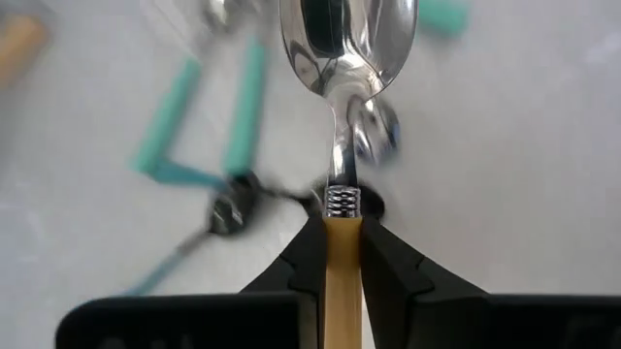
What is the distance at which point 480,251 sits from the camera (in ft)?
0.64

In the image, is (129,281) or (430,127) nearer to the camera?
(430,127)

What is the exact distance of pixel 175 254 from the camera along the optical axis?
251 millimetres

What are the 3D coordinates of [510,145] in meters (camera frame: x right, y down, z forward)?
(0.126, -0.020, 0.199)

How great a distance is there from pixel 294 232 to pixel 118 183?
6.74 inches

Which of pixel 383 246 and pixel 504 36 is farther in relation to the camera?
pixel 504 36

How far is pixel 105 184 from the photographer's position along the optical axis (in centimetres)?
28.2

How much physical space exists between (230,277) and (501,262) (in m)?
0.18

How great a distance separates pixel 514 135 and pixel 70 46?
414 millimetres

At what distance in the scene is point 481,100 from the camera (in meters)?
0.21

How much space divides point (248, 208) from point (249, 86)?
0.10m

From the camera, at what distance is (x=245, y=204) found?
0.22 meters

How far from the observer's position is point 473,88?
0.690 feet

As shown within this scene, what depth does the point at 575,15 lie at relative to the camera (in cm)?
20.1

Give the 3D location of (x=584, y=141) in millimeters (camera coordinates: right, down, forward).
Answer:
(164, -22, 189)

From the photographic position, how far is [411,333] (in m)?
0.06

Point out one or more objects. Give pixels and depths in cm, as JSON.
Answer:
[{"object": "orange-handled spoon", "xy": [342, 243], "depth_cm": 9.4}, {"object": "teal spoons", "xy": [246, 114], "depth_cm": 24.4}]

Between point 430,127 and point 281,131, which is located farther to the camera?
point 281,131
